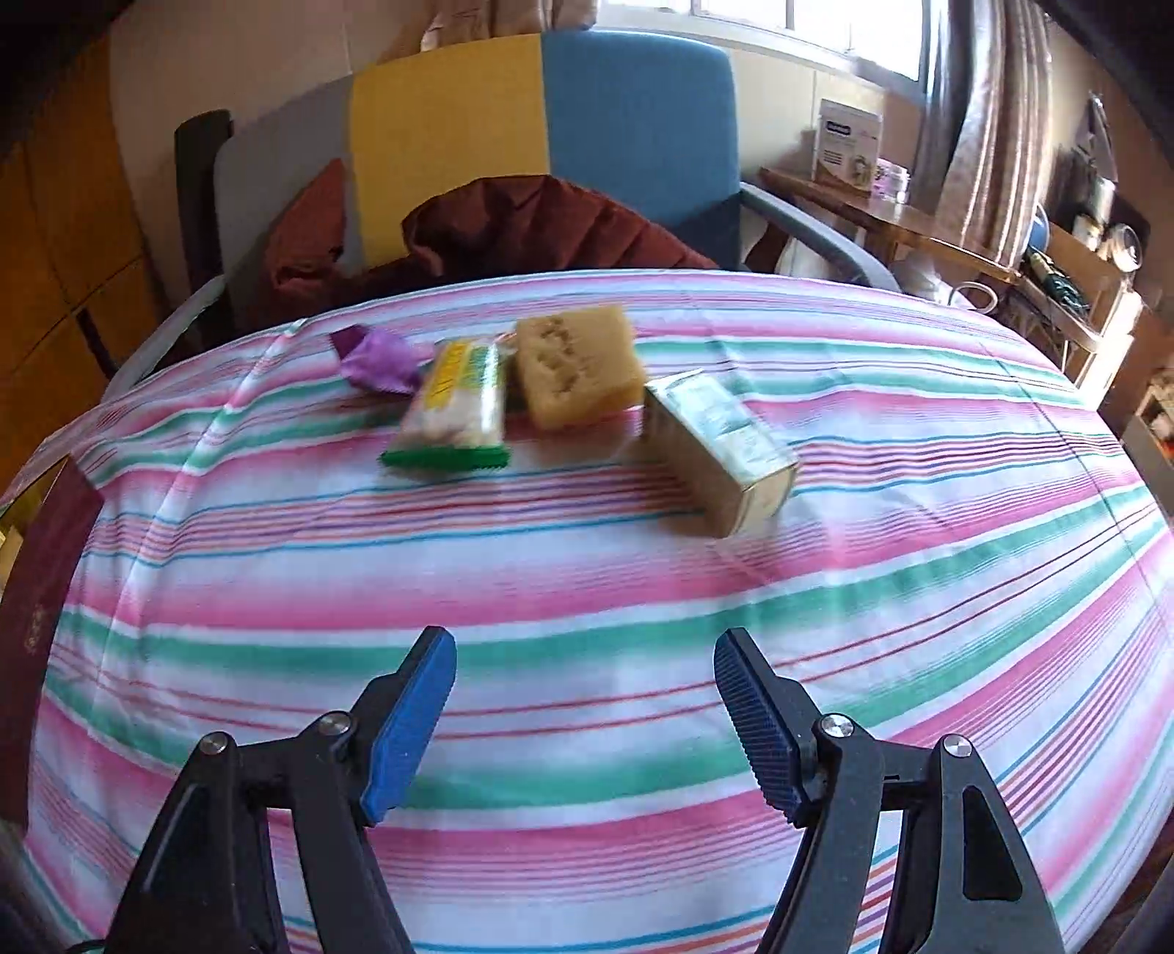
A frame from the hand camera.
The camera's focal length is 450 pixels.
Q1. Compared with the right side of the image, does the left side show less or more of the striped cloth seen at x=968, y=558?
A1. less

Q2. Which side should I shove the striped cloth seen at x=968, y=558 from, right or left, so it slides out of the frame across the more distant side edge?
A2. right

